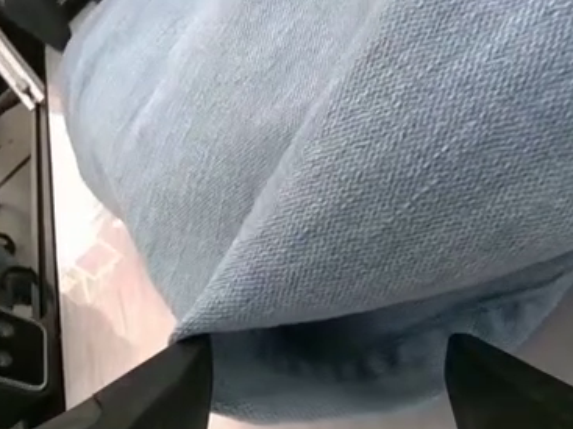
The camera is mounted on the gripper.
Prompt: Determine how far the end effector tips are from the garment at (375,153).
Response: about 4.9 centimeters

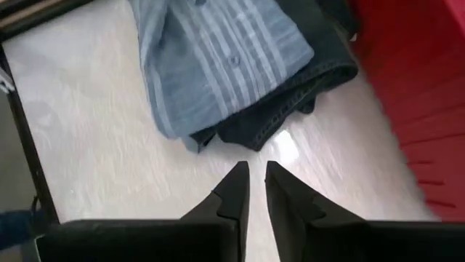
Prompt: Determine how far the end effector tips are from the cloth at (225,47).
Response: about 21.6 centimeters

